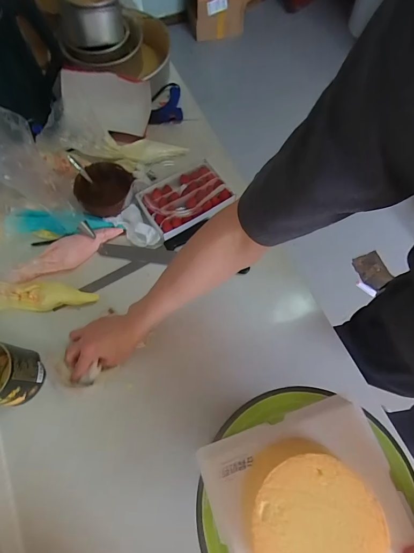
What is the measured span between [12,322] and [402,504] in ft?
2.325

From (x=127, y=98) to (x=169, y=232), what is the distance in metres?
0.354

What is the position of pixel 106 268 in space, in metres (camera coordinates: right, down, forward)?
(-0.211, -0.016, 0.650)

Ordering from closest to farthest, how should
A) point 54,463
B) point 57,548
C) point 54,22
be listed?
point 57,548 < point 54,463 < point 54,22

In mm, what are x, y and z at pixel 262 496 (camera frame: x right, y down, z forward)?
(60, 237, 333)

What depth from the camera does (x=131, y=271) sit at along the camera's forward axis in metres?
0.653

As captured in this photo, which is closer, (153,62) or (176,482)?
(176,482)

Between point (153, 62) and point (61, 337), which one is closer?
point (61, 337)

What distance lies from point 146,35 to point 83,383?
887mm

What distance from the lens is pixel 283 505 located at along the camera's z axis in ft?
1.082

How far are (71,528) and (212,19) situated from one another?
9.151 ft

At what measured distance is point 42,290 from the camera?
1.978 feet

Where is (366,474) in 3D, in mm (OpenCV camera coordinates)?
(213, 265, 414)

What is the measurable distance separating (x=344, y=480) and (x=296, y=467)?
5.2cm

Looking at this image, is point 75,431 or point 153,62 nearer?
point 75,431

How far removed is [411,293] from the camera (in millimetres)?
430

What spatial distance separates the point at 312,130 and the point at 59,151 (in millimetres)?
684

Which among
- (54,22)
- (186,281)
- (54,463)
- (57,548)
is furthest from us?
(54,22)

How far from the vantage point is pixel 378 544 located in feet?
1.042

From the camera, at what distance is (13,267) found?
636 millimetres

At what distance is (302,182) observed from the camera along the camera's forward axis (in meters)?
0.251

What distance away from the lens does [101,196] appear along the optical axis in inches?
26.89

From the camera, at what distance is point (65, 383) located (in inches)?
21.48
